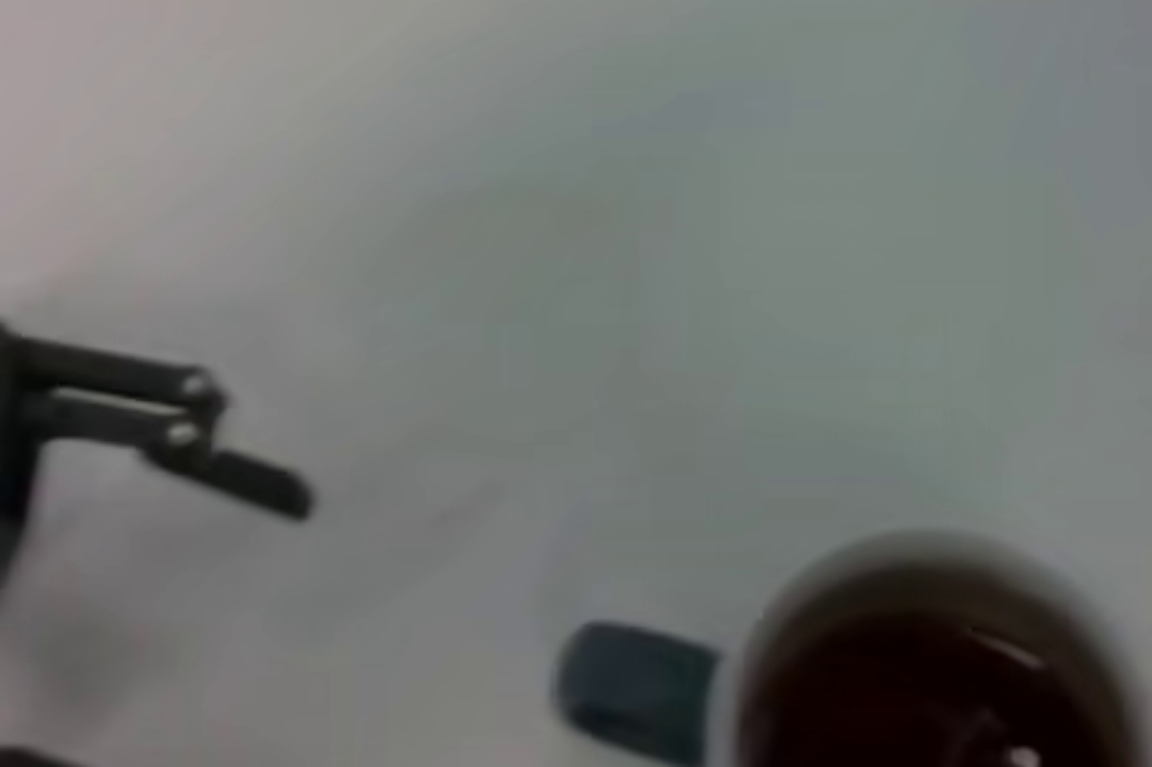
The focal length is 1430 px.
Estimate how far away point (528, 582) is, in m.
0.352
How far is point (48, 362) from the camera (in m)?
0.255
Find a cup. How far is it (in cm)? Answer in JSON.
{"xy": [920, 689], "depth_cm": 29.5}
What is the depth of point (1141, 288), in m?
0.383
